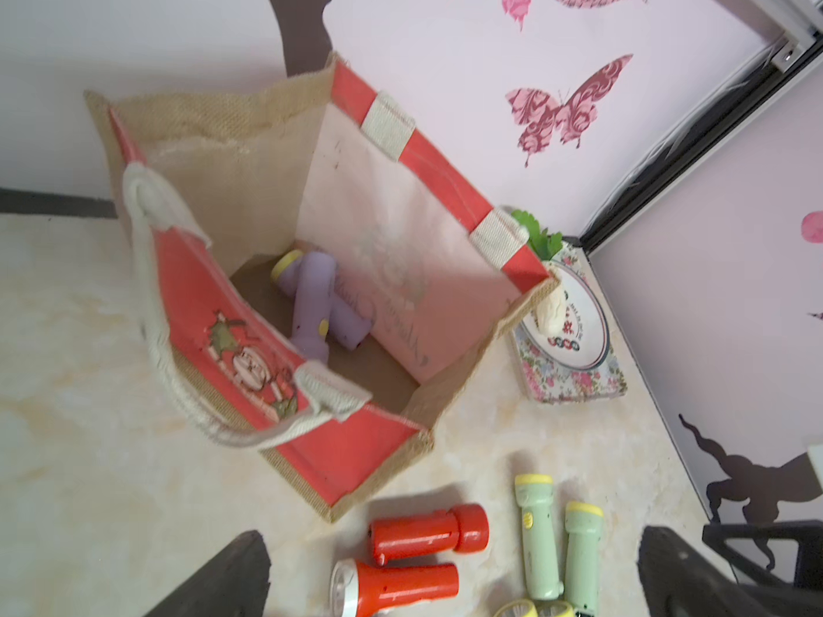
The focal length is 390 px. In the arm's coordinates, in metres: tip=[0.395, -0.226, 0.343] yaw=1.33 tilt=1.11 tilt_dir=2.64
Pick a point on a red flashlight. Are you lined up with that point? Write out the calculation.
Red flashlight: at (405, 537)
Going straight down, the gripper lands at: (283, 592)
Error right in the image ≈ 0.099 m
Error up in the image ≈ 0.042 m
Image right, in the arm's axes = (cos(yaw), sin(yaw)) = (cos(1.33), sin(1.33)) = (0.238, 0.971)
Image up, in the arm's axes = (-sin(yaw), cos(yaw)) = (-0.971, 0.238)
Move = error right × image right + error up × image up = 0.099 × (0.238, 0.971) + 0.042 × (-0.971, 0.238) = (-0.017, 0.106) m
Target = tip + move = (0.395, -0.226) + (-0.017, 0.106) = (0.378, -0.120) m
Distance to move = √((-0.017)² + 0.106²) = 0.107 m
Lined up (within 0.02 m)? 0.107 ≥ 0.02, so no
